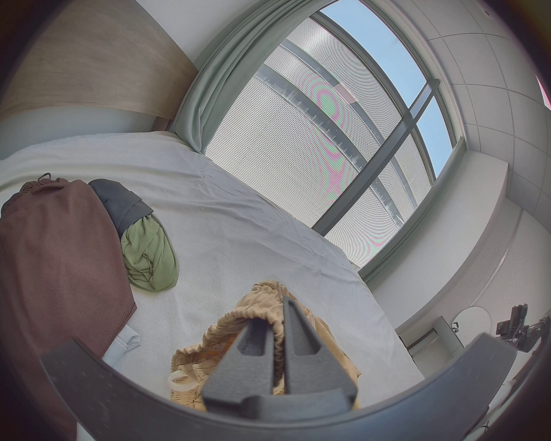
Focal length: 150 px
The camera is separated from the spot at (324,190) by 1.39 m.
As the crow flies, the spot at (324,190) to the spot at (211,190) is 1.10 m.
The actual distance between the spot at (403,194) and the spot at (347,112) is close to 1.19 m.
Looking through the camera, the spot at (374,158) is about 1.26 m away.
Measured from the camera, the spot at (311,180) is 1.31 m away.
